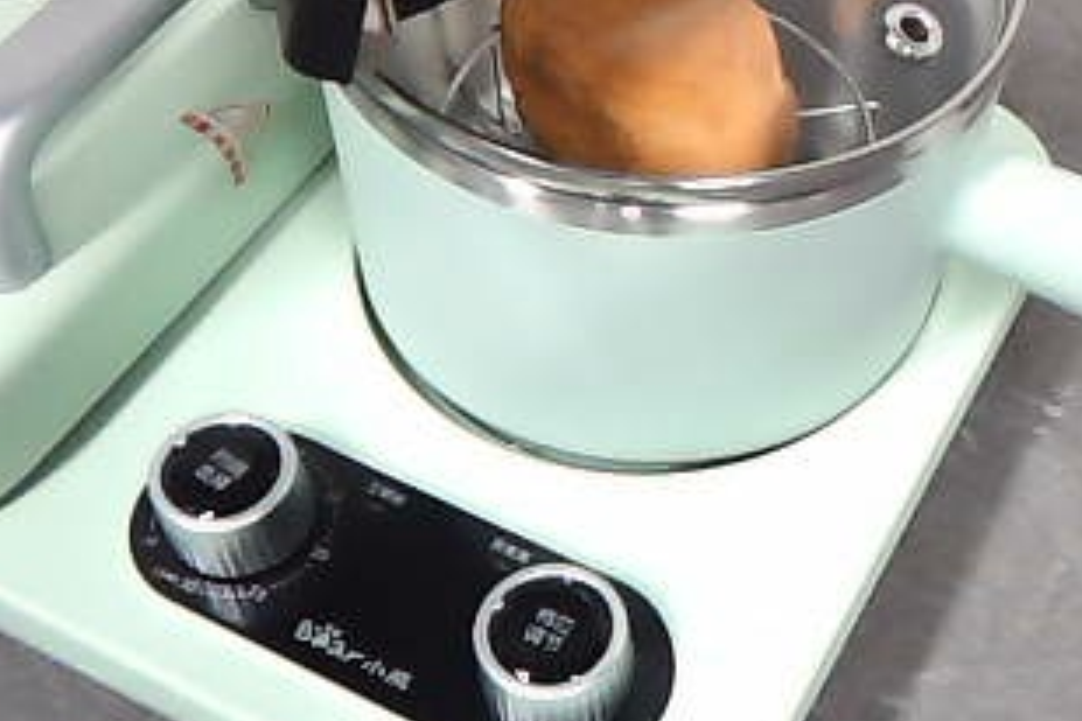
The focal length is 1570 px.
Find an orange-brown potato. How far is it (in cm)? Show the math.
Location: (642, 54)
Opposite edges: (505, 57), (779, 57)
Size in the image = 779 - 505 = 274 px
Physical size ≈ 6.1 cm
Distance = focal length · physical size / size in the image = 1570 · 6.1 / 274 = 35.0 cm
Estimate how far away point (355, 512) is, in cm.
37.1
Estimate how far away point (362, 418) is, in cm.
38.9
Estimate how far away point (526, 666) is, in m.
0.329
